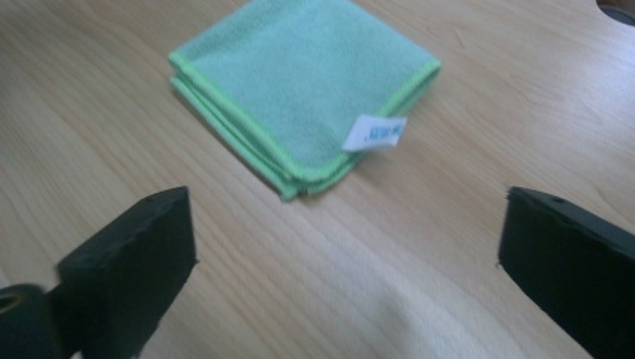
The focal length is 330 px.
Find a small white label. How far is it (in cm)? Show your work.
Position in the image: (376, 132)
Edge pixels: (349, 133), (400, 133)
Size in pixels = 400 - 349 = 51 px
True size ~ 2.8 cm
Depth = focal length * true size / size in pixels = 330 * 2.8 / 51 = 18.1 cm
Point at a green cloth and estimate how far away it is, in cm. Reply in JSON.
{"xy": [300, 65], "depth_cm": 20.6}
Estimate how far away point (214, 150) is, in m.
0.191
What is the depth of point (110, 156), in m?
0.189
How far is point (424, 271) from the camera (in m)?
0.159
